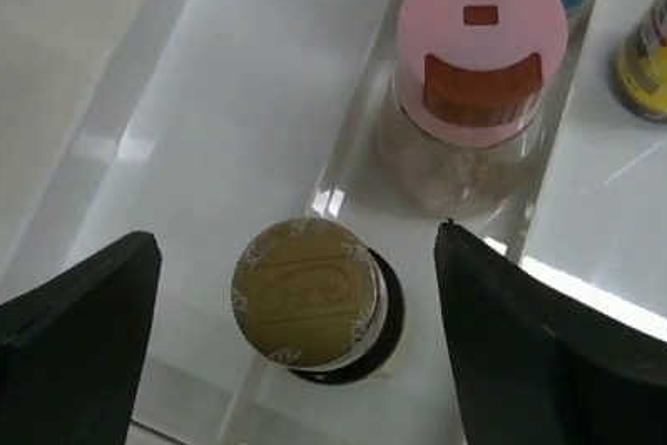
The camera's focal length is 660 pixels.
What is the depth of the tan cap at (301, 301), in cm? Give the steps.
True size ≈ 2.7 cm
Edge pixels: (272, 360), (339, 227)
Size in the image = √((339 - 272)² + (360 - 227)²) = 149 px
Distance = focal length · true size / size in the image = 660 · 2.7 / 149 = 12.0 cm
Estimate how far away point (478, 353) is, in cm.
10.8
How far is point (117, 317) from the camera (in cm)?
11.9
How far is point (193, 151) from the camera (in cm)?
29.8
